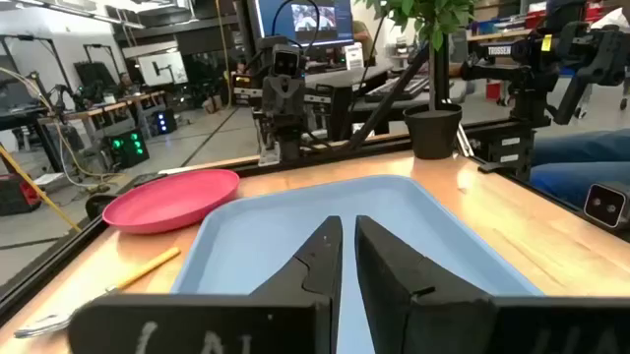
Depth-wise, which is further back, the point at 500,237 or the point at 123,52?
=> point at 123,52
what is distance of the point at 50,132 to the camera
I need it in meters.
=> 3.82
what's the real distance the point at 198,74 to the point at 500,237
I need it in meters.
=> 6.08
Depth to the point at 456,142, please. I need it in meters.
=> 0.71
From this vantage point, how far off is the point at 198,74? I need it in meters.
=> 5.65
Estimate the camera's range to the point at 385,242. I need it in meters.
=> 0.08
